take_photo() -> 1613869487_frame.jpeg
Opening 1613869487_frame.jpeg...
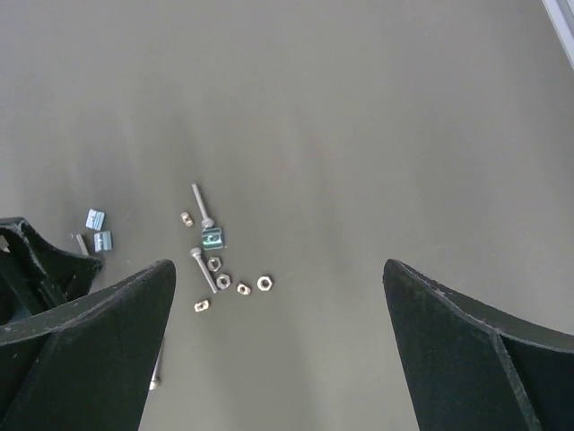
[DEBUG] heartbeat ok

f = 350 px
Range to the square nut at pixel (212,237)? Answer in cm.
That's 34.7 centimeters.
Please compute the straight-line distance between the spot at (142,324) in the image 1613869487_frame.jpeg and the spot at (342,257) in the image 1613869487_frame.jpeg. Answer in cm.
Close to 23.1 centimeters.
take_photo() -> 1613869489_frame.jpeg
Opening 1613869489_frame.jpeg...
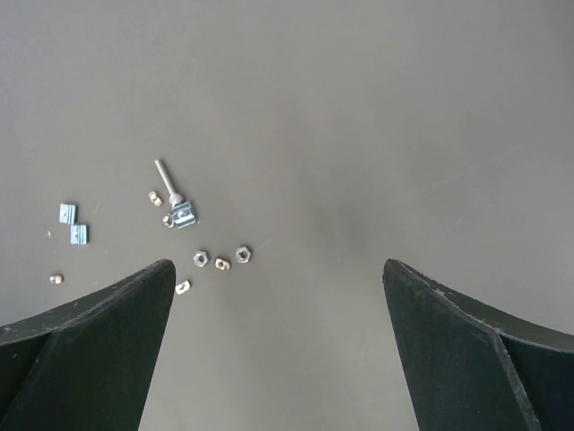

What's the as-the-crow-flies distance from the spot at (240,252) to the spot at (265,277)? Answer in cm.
About 3.1 centimeters apart.
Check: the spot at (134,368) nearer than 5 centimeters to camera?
no
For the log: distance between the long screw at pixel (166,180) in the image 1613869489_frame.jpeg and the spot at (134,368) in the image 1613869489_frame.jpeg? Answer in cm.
Straight line: 24.3 centimeters.
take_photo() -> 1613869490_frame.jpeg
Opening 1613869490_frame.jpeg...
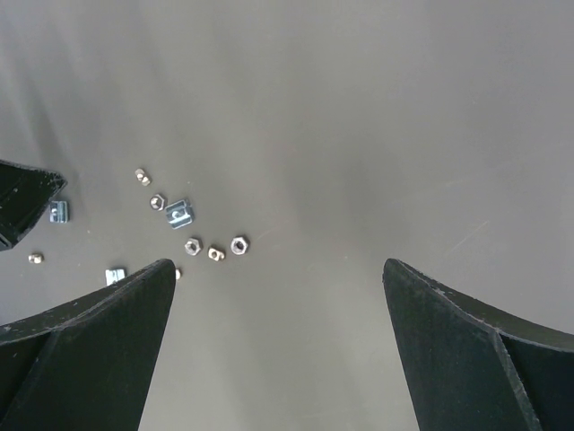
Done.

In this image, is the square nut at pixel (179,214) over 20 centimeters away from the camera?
yes
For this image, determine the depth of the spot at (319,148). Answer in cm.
25.5 centimeters.
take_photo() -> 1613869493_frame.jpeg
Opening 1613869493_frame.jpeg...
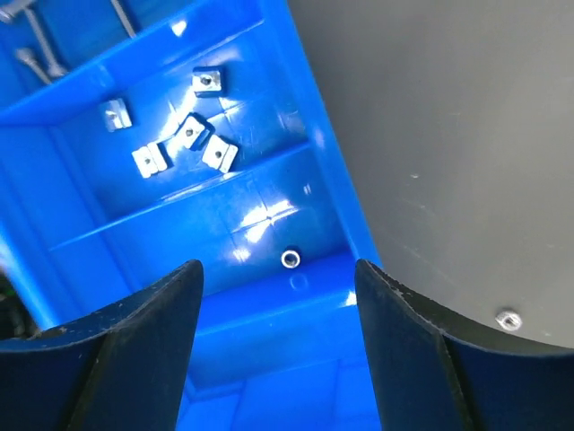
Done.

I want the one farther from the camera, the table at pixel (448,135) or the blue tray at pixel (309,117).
Looks like the table.
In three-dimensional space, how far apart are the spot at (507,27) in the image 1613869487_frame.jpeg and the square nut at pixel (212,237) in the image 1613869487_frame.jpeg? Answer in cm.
~33.3 centimeters
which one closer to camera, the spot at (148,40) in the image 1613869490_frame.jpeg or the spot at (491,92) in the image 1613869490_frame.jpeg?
The spot at (491,92) in the image 1613869490_frame.jpeg, I think.
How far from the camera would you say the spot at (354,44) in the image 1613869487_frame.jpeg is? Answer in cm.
The spot at (354,44) in the image 1613869487_frame.jpeg sits about 33.9 centimeters away.
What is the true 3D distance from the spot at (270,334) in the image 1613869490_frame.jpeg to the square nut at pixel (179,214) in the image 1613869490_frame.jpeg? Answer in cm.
roughly 12.2 centimeters
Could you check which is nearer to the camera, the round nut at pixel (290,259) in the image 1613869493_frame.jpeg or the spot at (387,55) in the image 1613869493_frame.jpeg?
It looks like the spot at (387,55) in the image 1613869493_frame.jpeg is nearer.
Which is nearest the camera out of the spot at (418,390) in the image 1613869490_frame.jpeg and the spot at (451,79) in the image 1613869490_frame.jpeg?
Going with the spot at (418,390) in the image 1613869490_frame.jpeg.
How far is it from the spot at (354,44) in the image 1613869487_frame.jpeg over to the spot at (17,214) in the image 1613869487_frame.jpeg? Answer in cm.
Roughly 42.0 centimeters.
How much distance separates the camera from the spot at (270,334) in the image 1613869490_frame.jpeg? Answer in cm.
Somewhere near 28.1 centimeters.
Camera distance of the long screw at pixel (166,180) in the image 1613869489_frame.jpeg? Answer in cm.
I'd estimate 32.7 centimeters.
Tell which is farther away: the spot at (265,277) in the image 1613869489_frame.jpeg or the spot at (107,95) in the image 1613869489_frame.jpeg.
The spot at (107,95) in the image 1613869489_frame.jpeg is further away.
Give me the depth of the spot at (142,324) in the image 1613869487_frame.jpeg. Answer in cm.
Depth: 11.4 centimeters.
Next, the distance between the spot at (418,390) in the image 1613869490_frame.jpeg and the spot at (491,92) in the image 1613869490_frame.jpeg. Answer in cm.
I'd say 19.4 centimeters.
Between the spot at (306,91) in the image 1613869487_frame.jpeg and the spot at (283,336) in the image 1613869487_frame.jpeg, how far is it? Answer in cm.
23.7 centimeters
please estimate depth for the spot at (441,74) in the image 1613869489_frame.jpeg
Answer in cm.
26.3 centimeters, roughly.
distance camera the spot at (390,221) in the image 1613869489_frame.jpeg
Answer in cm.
Looks like 27.3 centimeters.
